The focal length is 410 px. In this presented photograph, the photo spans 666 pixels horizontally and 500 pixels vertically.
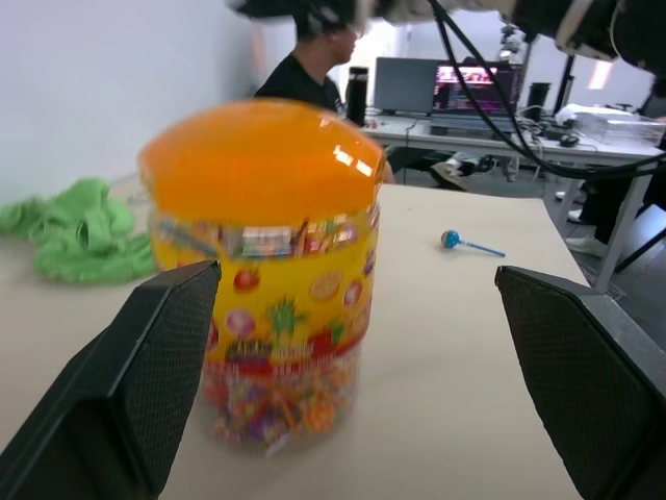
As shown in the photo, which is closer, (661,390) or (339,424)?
(661,390)

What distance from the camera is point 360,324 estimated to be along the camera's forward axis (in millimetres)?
238

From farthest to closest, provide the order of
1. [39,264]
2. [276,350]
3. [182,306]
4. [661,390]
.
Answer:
[39,264] → [276,350] → [182,306] → [661,390]

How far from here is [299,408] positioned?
0.26 m

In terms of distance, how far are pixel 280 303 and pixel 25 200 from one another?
0.54 m

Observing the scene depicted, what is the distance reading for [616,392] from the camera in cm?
6.2

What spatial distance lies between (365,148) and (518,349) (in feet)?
0.45

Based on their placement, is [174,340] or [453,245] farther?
[453,245]

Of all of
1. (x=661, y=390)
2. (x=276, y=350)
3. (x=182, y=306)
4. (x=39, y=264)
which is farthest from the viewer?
(x=39, y=264)

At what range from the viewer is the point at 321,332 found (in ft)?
0.73

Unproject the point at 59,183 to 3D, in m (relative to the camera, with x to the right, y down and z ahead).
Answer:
(-0.407, -0.101, 0.605)

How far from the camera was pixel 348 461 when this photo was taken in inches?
10.20

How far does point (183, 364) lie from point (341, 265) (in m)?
0.14

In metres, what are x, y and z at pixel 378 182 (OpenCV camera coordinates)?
(0.023, -0.035, 0.209)

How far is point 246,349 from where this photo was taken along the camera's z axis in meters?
0.22

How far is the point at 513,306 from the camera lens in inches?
3.81

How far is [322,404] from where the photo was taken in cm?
25.8

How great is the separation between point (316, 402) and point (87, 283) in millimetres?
327

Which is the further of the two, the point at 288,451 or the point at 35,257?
the point at 35,257

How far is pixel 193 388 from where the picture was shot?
80 mm

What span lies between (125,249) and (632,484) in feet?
1.77

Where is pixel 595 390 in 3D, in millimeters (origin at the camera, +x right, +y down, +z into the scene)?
(43, 23, 66)
